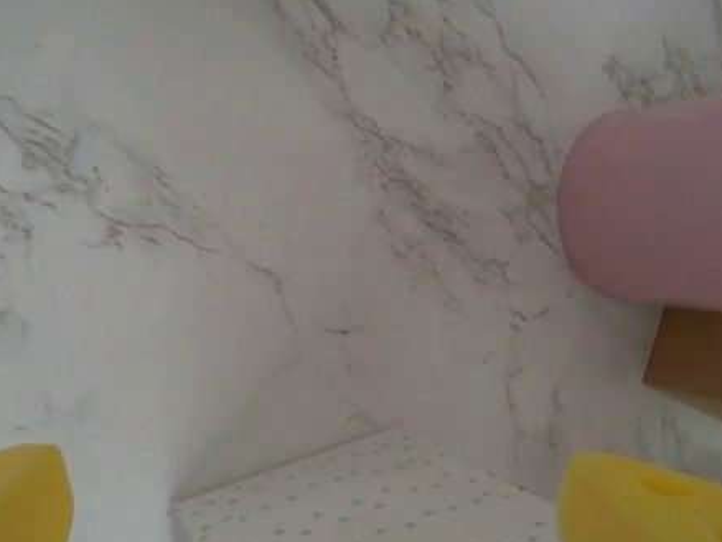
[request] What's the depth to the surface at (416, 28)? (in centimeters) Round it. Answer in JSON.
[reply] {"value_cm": 30}
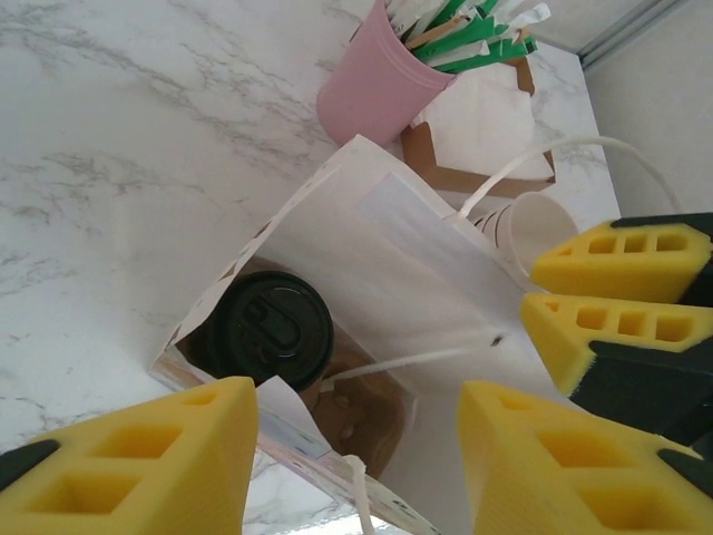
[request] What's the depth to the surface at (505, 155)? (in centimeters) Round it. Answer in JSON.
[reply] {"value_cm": 57}
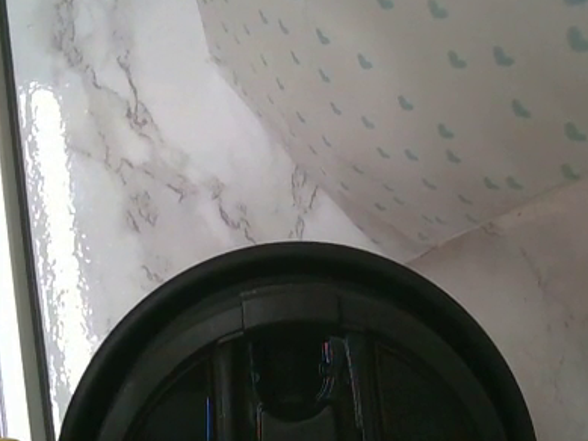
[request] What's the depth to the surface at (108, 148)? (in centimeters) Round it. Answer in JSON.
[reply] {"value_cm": 23}
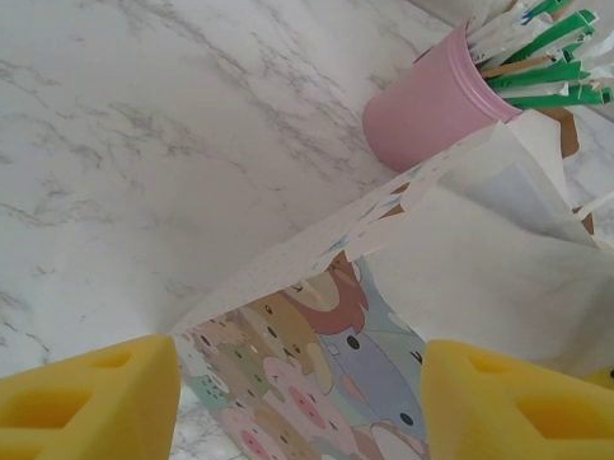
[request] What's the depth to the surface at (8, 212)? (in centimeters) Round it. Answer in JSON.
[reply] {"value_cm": 35}
